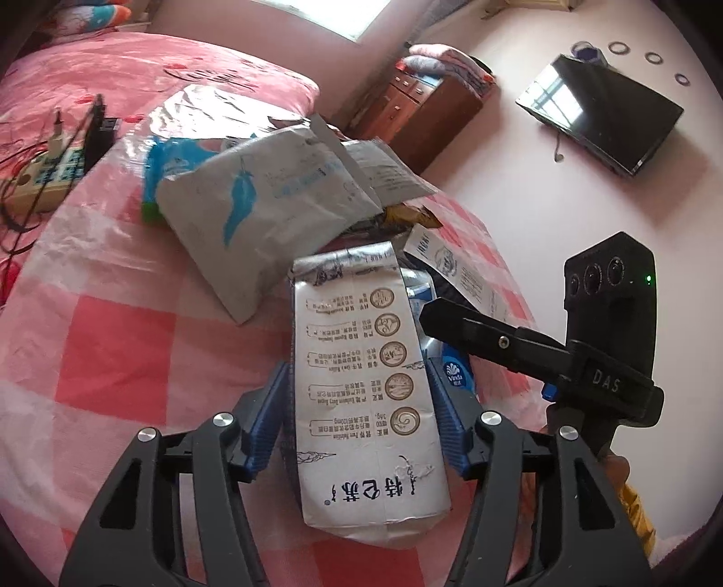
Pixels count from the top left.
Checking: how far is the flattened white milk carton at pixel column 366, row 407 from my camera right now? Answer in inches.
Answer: 3.9 inches
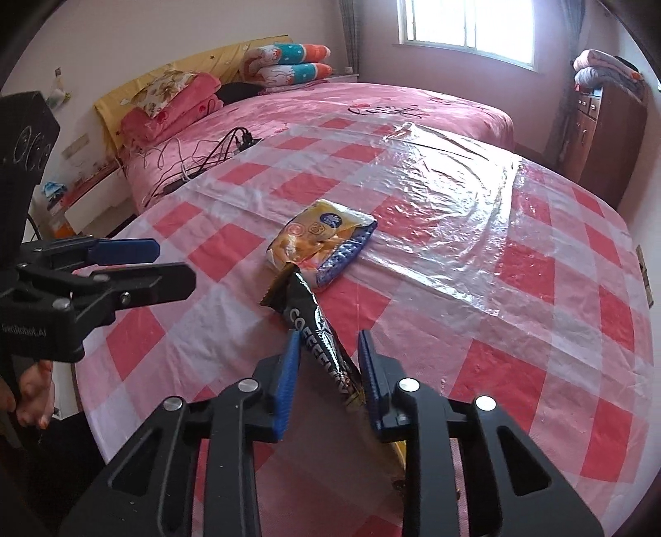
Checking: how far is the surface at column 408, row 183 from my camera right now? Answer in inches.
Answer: 9.8 inches
